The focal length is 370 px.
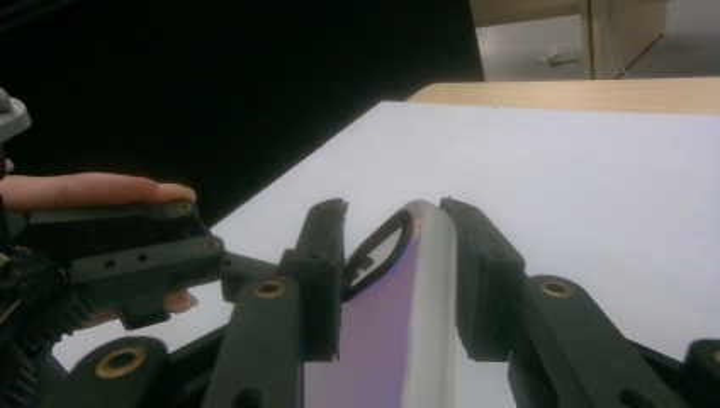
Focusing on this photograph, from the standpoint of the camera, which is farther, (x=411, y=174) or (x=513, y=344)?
(x=411, y=174)

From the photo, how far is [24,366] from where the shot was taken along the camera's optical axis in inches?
4.39

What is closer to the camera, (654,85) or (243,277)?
(243,277)

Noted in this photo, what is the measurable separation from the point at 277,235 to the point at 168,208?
22.9 centimetres

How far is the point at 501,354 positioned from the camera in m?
0.076

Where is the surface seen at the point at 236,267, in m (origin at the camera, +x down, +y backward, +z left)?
(0.024, -0.138, 0.046)

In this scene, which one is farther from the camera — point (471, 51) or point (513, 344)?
point (471, 51)

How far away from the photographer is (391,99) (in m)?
1.544

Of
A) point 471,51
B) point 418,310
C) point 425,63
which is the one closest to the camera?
point 418,310

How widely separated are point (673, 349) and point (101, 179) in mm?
248

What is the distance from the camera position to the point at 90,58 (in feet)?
3.016

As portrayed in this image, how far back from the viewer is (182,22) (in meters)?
1.026

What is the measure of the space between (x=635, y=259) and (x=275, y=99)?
1.162m

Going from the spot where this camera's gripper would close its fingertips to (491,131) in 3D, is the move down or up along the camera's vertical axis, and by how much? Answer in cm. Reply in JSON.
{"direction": "up", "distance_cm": 7.9}

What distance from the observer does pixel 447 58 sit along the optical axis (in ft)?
4.505

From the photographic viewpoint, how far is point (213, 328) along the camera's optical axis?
30.0cm

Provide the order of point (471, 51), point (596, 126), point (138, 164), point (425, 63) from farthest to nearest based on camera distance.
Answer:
point (425, 63) > point (471, 51) > point (138, 164) > point (596, 126)

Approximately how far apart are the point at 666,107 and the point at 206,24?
44.06 inches

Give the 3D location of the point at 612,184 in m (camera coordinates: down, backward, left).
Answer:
(-0.014, -0.252, -0.173)

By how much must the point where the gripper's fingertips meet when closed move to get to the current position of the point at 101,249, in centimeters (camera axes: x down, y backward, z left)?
(1.0, -2.1, 10.3)

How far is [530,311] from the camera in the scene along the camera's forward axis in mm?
65

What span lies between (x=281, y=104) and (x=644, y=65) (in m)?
1.527

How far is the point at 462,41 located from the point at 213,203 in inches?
39.58

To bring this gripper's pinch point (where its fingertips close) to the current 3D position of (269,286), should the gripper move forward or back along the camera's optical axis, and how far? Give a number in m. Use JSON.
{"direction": "back", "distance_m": 0.043}

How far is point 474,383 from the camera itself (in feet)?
0.608

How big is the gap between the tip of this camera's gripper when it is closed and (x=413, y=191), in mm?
233

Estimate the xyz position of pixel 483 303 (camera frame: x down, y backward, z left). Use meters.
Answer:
(0.019, -0.072, -0.024)
